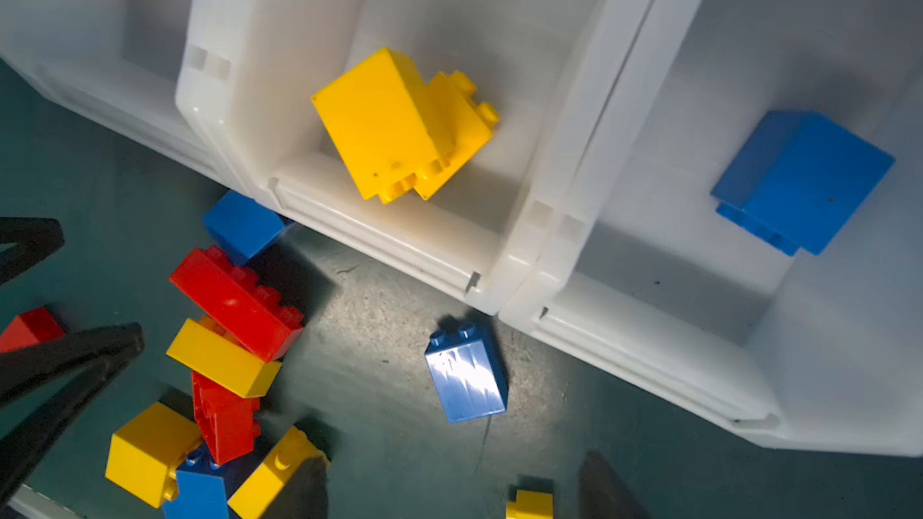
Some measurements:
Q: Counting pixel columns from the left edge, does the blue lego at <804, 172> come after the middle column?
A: Yes.
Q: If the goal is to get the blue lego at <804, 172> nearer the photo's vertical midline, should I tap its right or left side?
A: Right.
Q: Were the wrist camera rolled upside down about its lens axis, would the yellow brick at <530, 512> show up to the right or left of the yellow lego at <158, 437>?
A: Left.
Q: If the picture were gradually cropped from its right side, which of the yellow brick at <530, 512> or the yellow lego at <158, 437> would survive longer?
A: The yellow lego.
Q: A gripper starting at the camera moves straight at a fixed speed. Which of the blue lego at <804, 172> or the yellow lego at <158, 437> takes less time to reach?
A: The blue lego.
